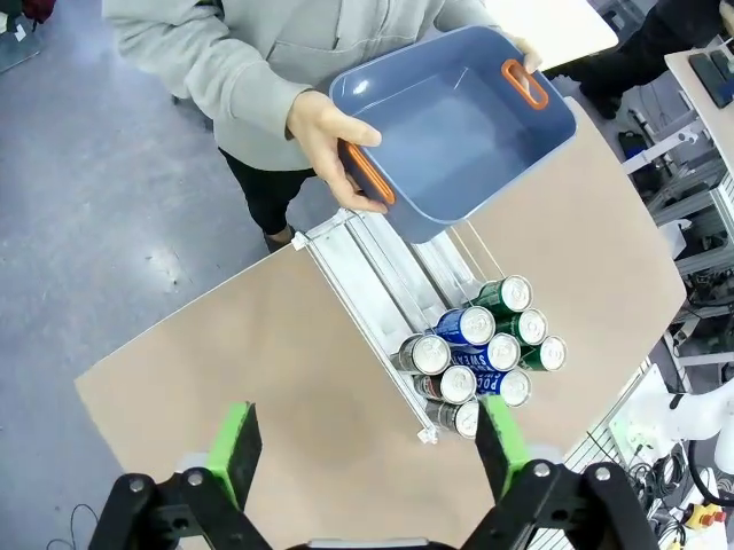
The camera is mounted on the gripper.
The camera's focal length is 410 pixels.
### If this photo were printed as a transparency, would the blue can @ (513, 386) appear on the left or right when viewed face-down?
Left.

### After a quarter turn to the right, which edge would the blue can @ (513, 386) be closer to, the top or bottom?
Bottom.

